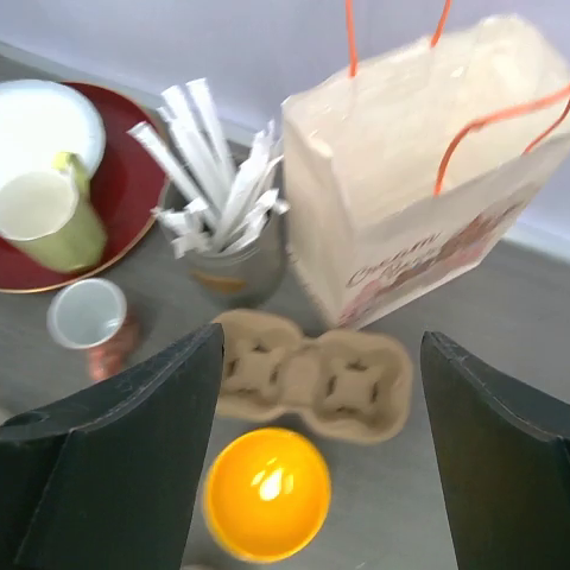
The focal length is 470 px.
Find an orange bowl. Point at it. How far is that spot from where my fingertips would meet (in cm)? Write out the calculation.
Where the fingertips would meet: pixel (319, 340), depth ~ 14.9 cm
Orange bowl: pixel (267, 493), depth ~ 45.1 cm
Forward = object depth - fingertip depth = 45.1 - 14.9 = 30.2 cm
Right of the fingertips ~ -5.6 cm
Down from the fingertips ~ 18.6 cm
Distance = sqrt(forward**2 + right**2 + down**2) = sqrt(30.2**2 + (-5.6)**2 + 18.6**2) = 35.9 cm
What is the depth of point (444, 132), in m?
0.466
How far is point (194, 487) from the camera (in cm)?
11.9
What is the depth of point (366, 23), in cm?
44.5
